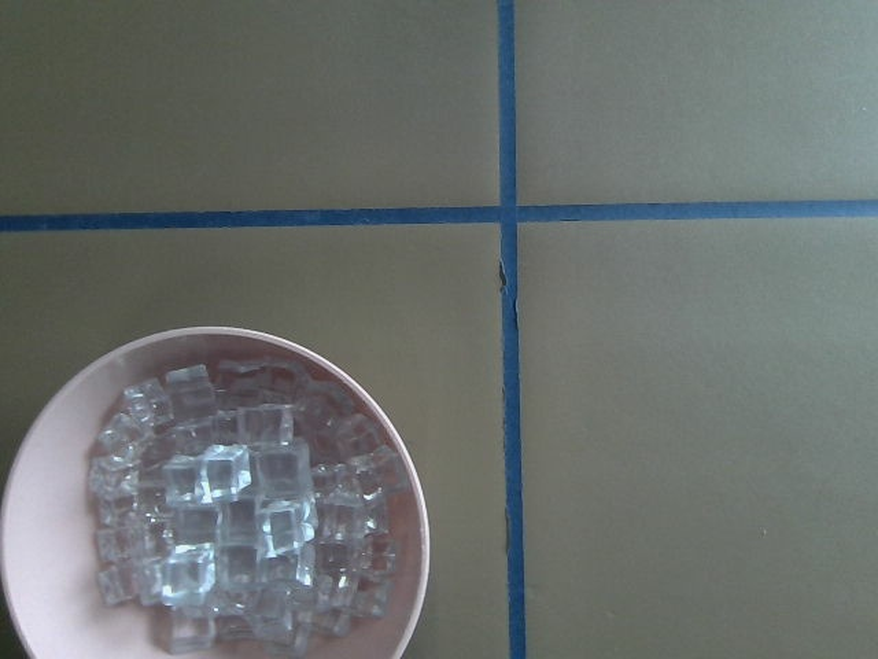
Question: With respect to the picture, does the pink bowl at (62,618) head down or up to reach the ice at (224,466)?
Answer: Up

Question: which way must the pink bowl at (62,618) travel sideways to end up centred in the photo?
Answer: Right

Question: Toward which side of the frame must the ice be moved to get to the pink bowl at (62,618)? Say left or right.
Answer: Left

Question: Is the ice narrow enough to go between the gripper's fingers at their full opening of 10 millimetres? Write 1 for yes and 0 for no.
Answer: 0

